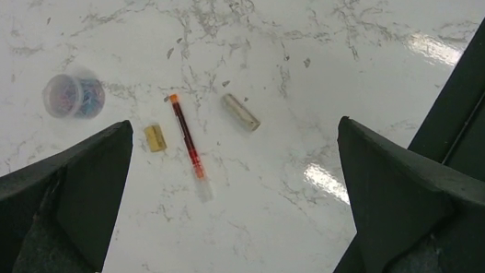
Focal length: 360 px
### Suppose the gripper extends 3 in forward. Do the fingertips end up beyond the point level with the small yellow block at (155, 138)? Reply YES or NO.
NO

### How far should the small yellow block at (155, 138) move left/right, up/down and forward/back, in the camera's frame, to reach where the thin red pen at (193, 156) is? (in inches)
Right: 2.0 in, down: 0.8 in, back: 0.4 in

